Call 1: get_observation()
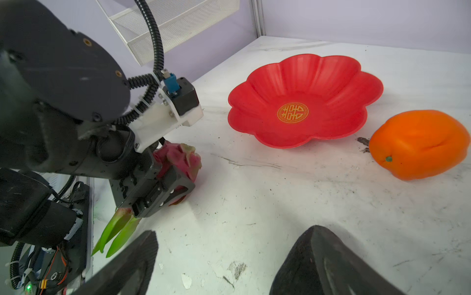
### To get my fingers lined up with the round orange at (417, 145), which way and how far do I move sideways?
The side offset from the fingertips to the round orange at (417, 145) works out to 19.3 centimetres to the right.

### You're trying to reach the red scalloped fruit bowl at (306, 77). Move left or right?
The red scalloped fruit bowl at (306, 77) is positioned to the gripper's right.

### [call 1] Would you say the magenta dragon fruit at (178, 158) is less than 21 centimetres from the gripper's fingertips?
Yep

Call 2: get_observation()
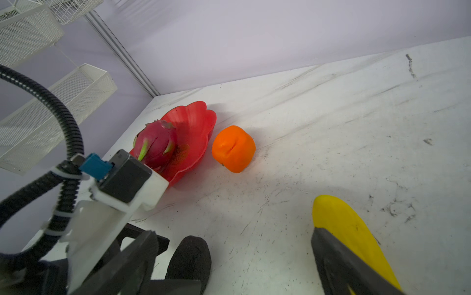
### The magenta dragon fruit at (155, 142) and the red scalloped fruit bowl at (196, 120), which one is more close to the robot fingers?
Checking the magenta dragon fruit at (155, 142) against the red scalloped fruit bowl at (196, 120), the one nearer my gripper is the magenta dragon fruit.

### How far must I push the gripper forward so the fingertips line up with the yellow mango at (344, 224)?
Along the tool axis, the yellow mango at (344, 224) sits beyond the tool tip by 4.4 centimetres.

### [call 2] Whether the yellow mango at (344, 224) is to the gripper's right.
Yep

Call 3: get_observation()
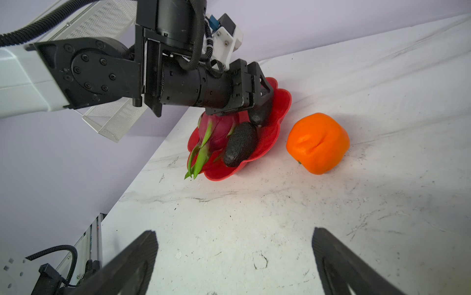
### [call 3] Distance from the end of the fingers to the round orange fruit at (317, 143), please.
From the end effector fingertips to the round orange fruit at (317, 143) it is 15.9 centimetres.

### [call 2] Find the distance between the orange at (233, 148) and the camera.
In camera coordinates, the orange at (233, 148) has a depth of 26.7 centimetres.

